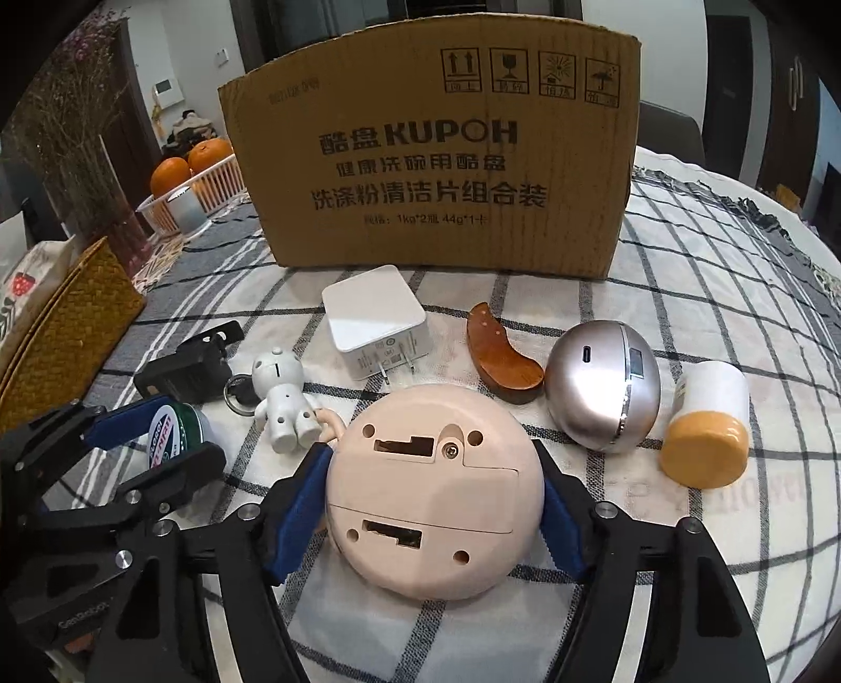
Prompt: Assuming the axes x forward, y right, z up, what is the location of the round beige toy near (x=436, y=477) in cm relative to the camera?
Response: (8.4, 0.3, -3.2)

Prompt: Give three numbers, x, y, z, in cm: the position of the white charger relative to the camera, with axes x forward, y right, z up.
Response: (15.0, -2.4, 2.1)

